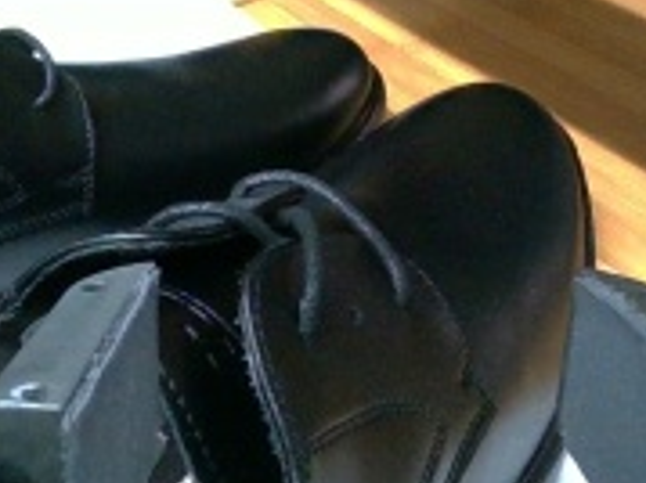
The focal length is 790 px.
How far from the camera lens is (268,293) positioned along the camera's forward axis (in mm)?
112

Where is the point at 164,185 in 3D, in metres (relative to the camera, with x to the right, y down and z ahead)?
(-0.050, -0.017, 0.243)

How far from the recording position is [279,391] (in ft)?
0.332

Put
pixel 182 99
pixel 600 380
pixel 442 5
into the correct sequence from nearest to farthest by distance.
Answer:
pixel 600 380
pixel 182 99
pixel 442 5

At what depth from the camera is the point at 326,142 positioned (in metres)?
0.285

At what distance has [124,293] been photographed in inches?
3.43

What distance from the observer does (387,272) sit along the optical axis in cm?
15.2

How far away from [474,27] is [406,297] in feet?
0.877

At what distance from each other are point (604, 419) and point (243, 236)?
2.76 inches

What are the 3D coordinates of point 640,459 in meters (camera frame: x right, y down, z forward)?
(0.033, 0.023, 0.083)

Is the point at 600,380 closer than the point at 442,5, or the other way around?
the point at 600,380

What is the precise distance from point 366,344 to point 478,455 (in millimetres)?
54

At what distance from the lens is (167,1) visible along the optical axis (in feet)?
1.412

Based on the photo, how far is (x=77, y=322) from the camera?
81 mm

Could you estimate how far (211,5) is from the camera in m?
0.421

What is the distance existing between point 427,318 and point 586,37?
10.25 inches

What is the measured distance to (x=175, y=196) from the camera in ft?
0.807

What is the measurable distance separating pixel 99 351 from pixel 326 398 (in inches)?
1.76

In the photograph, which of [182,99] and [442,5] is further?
[442,5]

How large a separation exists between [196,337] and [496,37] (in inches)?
11.64

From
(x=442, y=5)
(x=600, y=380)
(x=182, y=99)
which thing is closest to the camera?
(x=600, y=380)

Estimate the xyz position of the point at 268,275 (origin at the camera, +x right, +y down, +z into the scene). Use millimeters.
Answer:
(-8, 5, 115)
